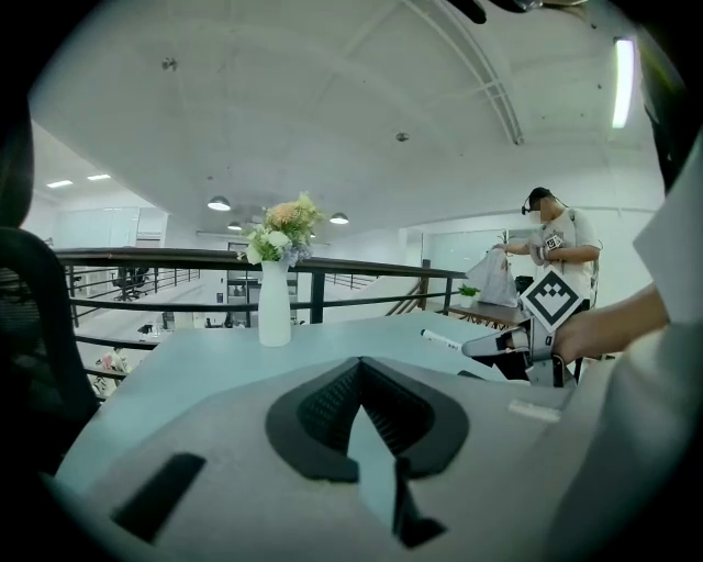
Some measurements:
Looking at point (x=227, y=308) and point (x=415, y=136), the one further back is point (x=415, y=136).
Point (x=236, y=190) sits 13.3 feet from the camera.
In camera coordinates, point (x=427, y=156) has a depth of 10.1 feet.
As for point (x=394, y=150) and point (x=358, y=428), the farther away is point (x=394, y=150).
The distance between the lens and point (x=293, y=168) is 12.0 feet.
